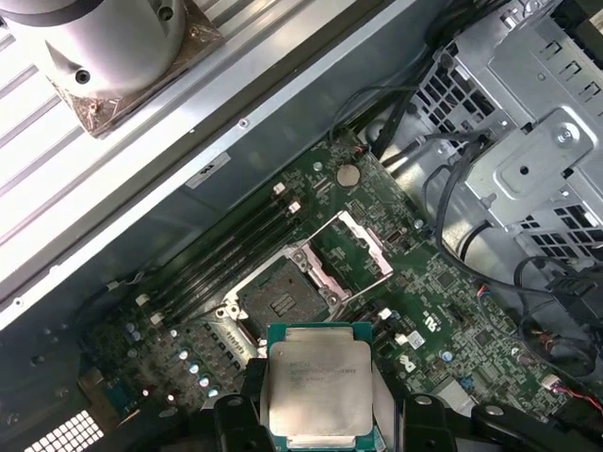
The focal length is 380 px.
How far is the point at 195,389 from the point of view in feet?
1.041

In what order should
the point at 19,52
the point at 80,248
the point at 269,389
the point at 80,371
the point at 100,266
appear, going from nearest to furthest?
1. the point at 269,389
2. the point at 80,248
3. the point at 100,266
4. the point at 80,371
5. the point at 19,52

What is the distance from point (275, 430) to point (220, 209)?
190mm

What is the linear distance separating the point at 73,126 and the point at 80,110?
21mm

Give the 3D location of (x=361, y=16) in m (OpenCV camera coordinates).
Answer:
(0.031, -0.106, 0.183)

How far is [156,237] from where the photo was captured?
0.263 meters

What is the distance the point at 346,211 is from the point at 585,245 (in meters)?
0.181

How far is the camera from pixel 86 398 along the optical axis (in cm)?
28.8

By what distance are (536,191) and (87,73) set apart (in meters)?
0.371

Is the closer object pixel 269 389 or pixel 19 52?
pixel 269 389

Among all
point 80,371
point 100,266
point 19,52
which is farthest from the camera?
point 19,52

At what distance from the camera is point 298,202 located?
0.324 meters

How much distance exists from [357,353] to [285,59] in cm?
14.1

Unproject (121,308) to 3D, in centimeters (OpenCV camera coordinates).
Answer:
(-15.6, 6.8, 32.5)

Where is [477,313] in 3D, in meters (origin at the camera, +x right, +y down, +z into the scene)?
(0.152, 0.071, 0.318)

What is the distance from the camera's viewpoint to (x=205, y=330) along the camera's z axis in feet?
1.037

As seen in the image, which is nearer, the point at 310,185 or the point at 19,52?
the point at 310,185

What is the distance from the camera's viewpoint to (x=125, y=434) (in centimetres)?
9.6

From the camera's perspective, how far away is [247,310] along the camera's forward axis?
1.042ft

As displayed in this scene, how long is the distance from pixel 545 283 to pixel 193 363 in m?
0.317

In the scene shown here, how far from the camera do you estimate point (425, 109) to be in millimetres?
332

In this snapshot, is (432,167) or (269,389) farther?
(432,167)

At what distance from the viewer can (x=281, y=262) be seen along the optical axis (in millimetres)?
322
